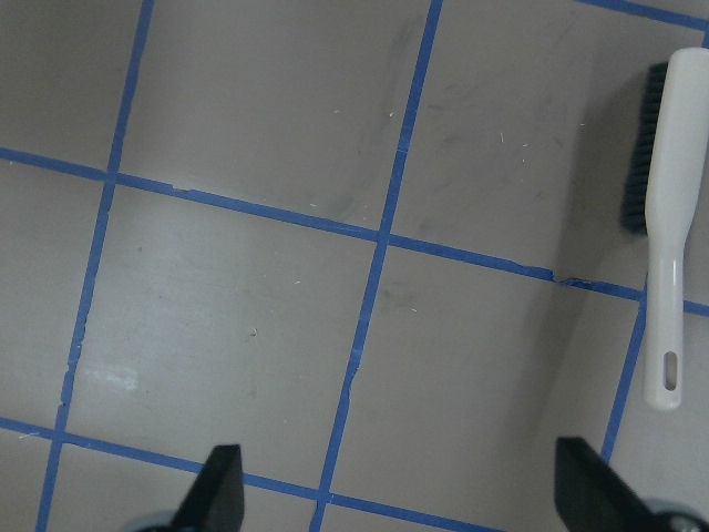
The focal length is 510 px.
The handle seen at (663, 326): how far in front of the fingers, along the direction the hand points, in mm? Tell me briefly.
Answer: The gripper's remaining advance to be level with the handle seen at (663, 326) is 218 millimeters.
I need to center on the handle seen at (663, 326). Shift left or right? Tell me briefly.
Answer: The handle seen at (663, 326) lies to the gripper's right.
